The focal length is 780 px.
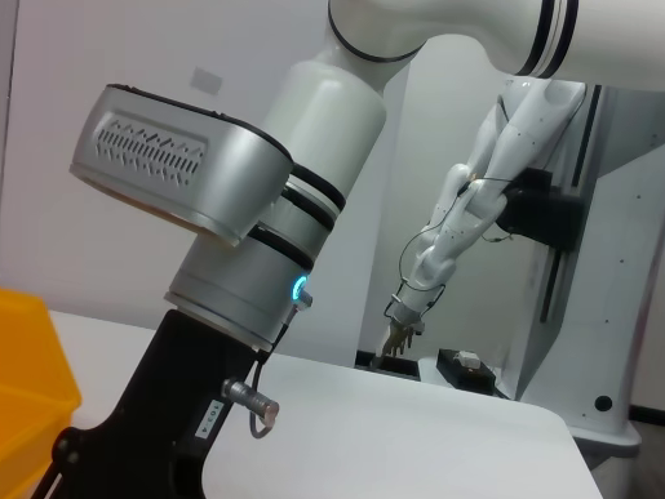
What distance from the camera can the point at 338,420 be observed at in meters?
0.684

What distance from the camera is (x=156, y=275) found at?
84.6 centimetres

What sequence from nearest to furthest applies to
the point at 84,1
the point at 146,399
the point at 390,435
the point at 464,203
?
the point at 146,399 < the point at 390,435 < the point at 84,1 < the point at 464,203

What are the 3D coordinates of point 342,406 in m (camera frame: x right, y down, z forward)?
(0.009, 0.143, 0.716)

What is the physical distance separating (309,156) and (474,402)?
446 mm

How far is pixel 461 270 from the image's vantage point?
8.628ft

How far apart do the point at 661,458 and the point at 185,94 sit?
2.482 meters

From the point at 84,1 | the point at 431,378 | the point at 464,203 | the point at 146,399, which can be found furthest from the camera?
the point at 431,378

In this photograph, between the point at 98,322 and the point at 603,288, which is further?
the point at 603,288

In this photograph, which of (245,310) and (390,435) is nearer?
(245,310)

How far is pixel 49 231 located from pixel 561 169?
146.5 centimetres

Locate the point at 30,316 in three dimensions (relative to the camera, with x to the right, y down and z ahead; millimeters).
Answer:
(-188, 42, 491)

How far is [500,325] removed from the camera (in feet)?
8.653

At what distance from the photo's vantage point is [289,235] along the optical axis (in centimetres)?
39.1

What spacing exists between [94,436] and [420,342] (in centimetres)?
235.1

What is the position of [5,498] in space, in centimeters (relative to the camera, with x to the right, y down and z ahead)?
(-18.1, 13.8, 43.9)

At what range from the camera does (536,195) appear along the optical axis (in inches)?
77.05

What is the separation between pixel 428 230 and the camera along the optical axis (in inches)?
83.56

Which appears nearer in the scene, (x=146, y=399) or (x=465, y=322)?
(x=146, y=399)

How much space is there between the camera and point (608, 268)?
1991 millimetres

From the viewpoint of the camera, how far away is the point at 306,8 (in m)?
0.784

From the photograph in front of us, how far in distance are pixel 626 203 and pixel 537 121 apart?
326mm

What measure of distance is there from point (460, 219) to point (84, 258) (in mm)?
1202
